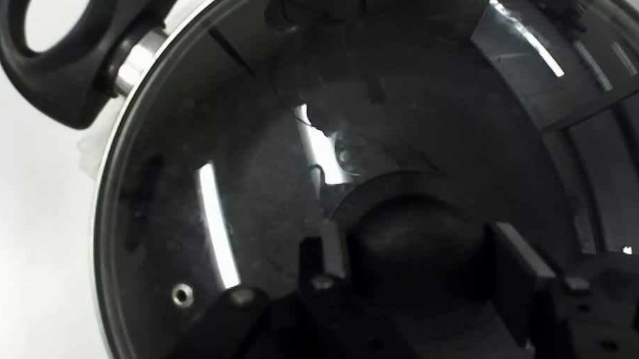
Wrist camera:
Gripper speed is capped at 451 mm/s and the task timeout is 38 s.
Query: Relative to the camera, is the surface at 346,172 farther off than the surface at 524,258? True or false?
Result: True
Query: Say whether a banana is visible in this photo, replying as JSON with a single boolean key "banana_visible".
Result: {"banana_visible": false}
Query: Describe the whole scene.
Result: A pot with a dark, shiny glass lid fills most of the view, resting on a white surface. Bright strips of light reflect off the glass, and a black handle sticks out at the upper left. Dark gripper parts, or their reflections, show along the bottom and right.
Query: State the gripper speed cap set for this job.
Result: The gripper speed is capped at 451 mm/s.
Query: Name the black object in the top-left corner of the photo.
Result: A pot handle
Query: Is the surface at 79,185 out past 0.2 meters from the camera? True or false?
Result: True
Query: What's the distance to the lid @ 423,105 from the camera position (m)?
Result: About 0.214 meters
